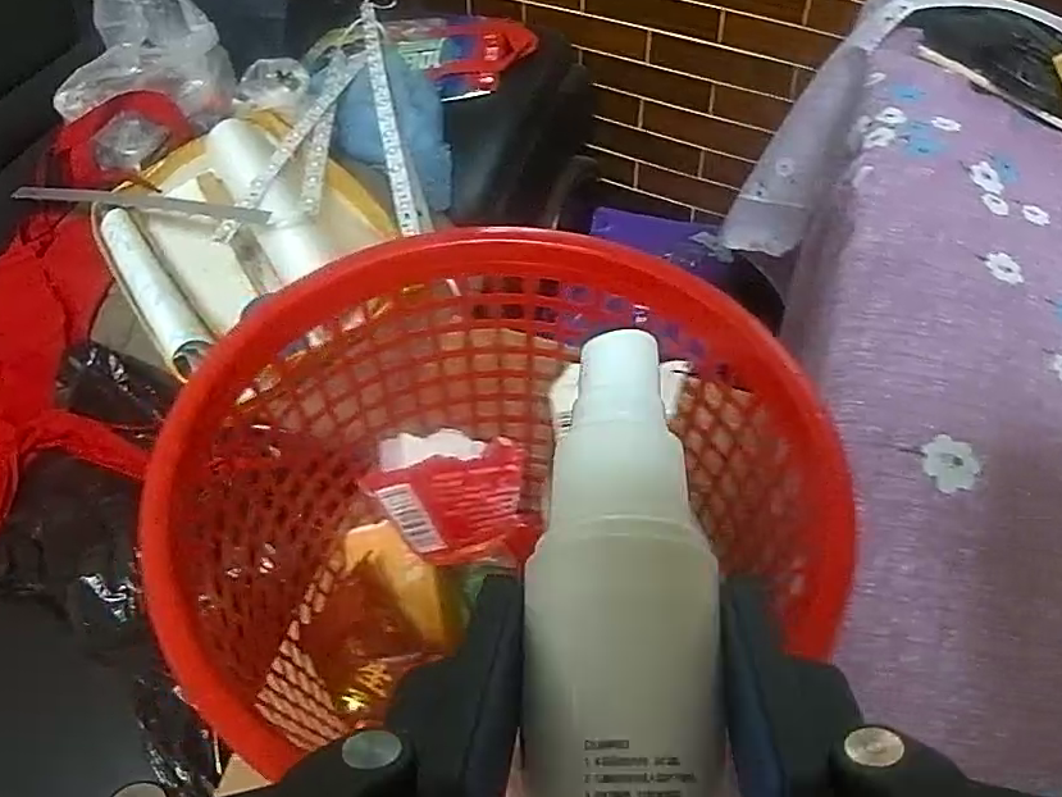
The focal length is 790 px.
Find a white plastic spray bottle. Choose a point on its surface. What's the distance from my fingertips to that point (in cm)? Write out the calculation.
Where the fingertips would meet: pixel (622, 598), depth ~ 13.1 cm
White plastic spray bottle: pixel (624, 641), depth ~ 10.0 cm
Forward = object depth - fingertip depth = 10.0 - 13.1 = -3.1 cm
Right of the fingertips ~ 0.0 cm
Down from the fingertips ~ -0.2 cm
Total distance = sqrt(forward**2 + right**2 + down**2) = sqrt((-3.1)**2 + 0.0**2 + (-0.2)**2) = 3.1 cm
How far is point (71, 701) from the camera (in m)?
0.476
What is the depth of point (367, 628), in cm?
25.0
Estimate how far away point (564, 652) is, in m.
0.101
